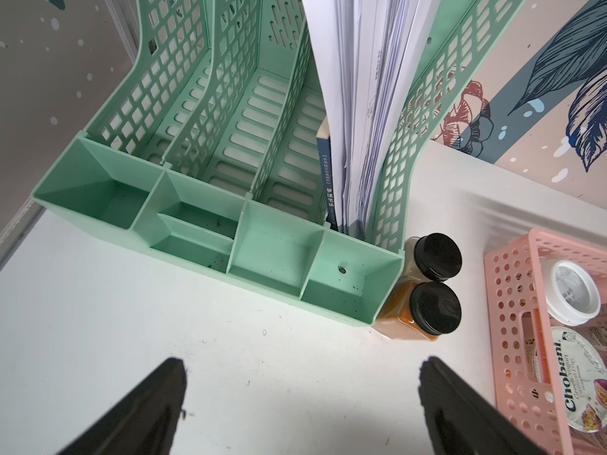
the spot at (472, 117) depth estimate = 408 mm
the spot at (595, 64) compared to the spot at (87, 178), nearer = the spot at (87, 178)
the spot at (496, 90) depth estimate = 371 mm
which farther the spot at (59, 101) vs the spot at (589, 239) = the spot at (589, 239)
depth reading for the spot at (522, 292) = 306 mm
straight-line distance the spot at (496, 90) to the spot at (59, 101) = 604 mm
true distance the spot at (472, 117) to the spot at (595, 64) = 135 mm
